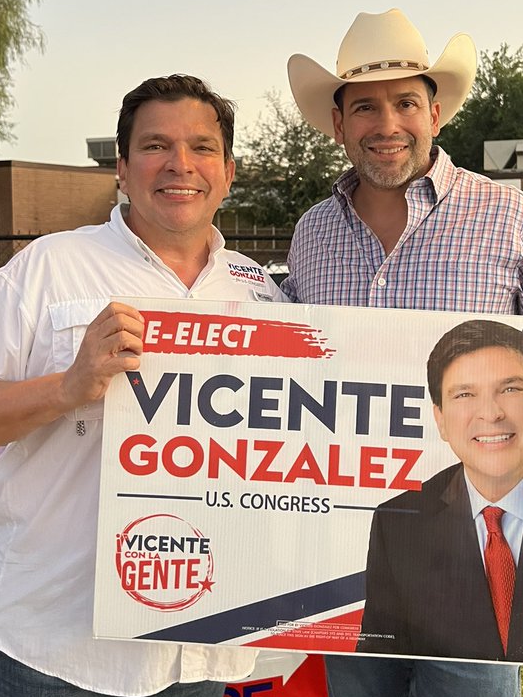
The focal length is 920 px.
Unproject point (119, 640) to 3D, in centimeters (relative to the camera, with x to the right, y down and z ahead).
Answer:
(-30, 61, 202)

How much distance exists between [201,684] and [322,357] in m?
0.80

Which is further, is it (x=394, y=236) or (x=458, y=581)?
(x=394, y=236)

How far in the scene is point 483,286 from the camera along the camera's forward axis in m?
2.35

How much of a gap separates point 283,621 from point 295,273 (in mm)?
1009

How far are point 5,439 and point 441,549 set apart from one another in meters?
0.97

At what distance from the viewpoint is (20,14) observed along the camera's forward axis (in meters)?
17.3

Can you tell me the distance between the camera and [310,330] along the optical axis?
2.03 meters

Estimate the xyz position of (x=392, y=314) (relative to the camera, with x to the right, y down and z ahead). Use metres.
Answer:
(0.29, -0.08, 2.03)

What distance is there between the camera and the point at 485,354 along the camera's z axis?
6.66ft

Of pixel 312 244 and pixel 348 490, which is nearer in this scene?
pixel 348 490

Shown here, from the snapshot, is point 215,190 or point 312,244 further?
point 312,244

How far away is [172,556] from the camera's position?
2.02 m

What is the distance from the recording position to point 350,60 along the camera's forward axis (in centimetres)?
255

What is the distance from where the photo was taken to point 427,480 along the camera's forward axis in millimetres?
2047

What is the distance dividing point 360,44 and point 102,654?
5.60ft

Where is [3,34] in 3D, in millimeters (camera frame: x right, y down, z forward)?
(-4783, -5809, 16714)

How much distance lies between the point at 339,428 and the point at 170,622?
1.78 ft

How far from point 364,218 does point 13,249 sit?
64.4 feet

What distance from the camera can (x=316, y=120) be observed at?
3.05 m

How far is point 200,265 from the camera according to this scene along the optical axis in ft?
7.34
